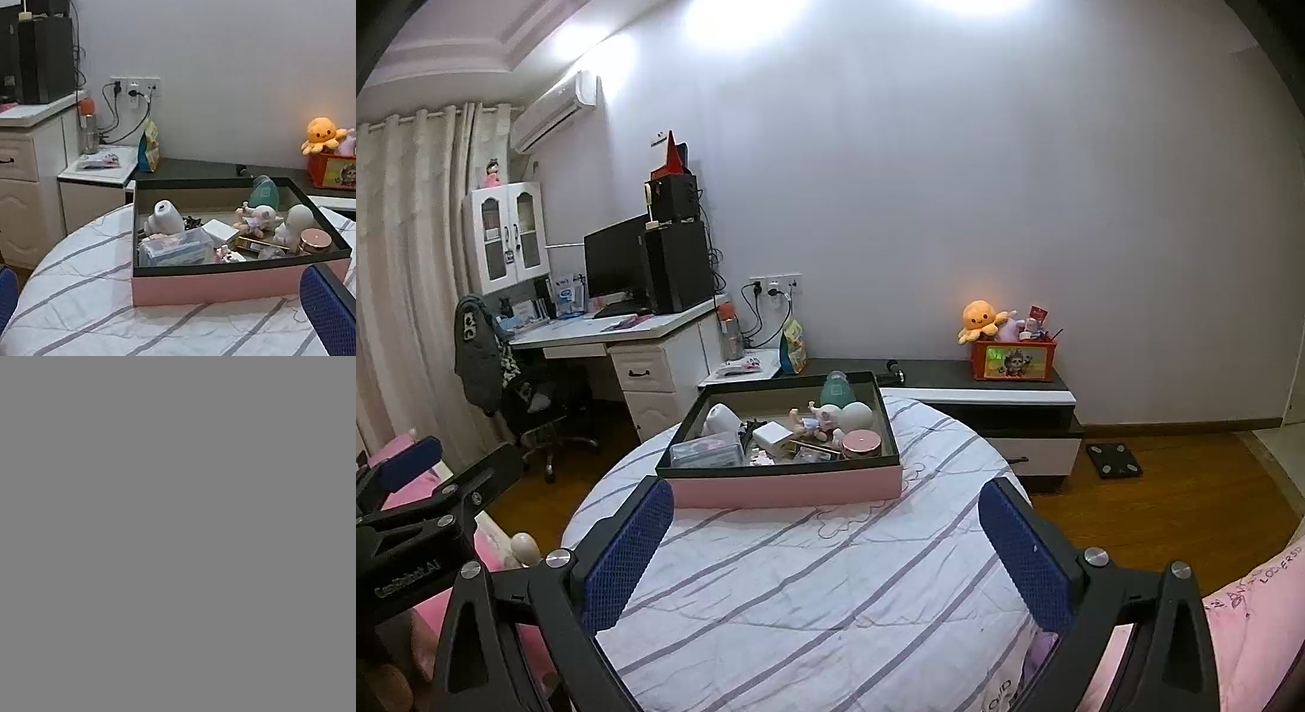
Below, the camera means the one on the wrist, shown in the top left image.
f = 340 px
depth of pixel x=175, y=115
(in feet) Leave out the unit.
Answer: 5.3
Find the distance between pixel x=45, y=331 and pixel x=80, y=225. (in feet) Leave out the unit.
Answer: 3.9
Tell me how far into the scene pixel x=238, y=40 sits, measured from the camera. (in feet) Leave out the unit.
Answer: 4.7
